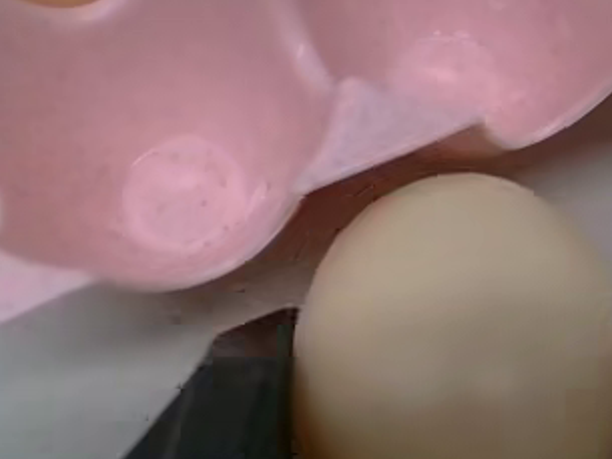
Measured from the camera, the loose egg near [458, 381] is 76 mm away.
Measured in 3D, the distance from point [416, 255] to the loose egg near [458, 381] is 15 mm.
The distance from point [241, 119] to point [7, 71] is 31 mm.
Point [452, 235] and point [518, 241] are 7 mm apart.
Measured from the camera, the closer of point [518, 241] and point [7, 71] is point [518, 241].
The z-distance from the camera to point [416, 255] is 84 mm.
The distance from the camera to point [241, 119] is 109 mm.
